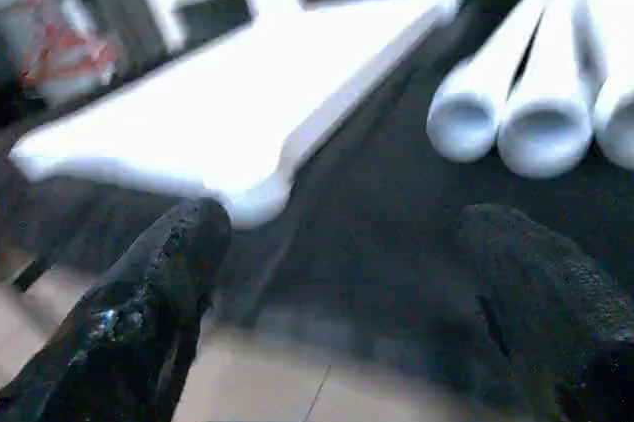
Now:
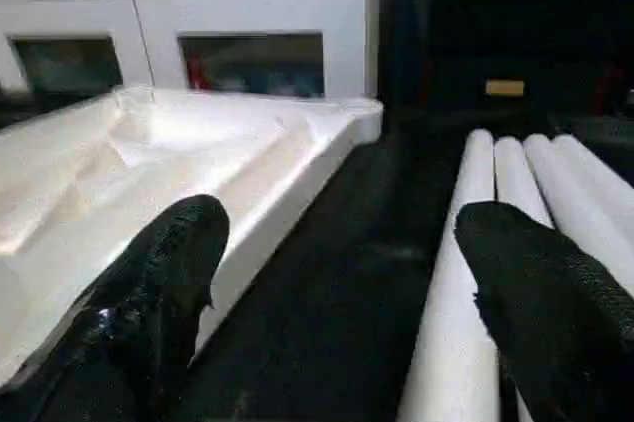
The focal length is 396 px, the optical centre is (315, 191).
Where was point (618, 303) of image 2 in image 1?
on the gripper
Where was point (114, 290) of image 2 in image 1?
on the gripper
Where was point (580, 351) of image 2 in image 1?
on the gripper
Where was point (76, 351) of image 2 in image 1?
on the gripper
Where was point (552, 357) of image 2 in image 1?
on the gripper
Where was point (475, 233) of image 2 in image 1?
on the gripper
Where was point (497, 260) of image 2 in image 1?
on the gripper
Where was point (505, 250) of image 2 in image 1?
on the gripper
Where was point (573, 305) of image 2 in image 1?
on the gripper
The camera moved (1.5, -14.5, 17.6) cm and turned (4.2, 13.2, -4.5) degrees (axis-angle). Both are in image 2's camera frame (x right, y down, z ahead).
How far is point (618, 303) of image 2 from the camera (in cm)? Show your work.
Same point in image 1: it moves with the camera, so can't triangulate
Estimated depth ≈ 5.8 cm
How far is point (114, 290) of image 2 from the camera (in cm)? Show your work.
Same point in image 1: it moves with the camera, so can't triangulate
Estimated depth ≈ 6.7 cm
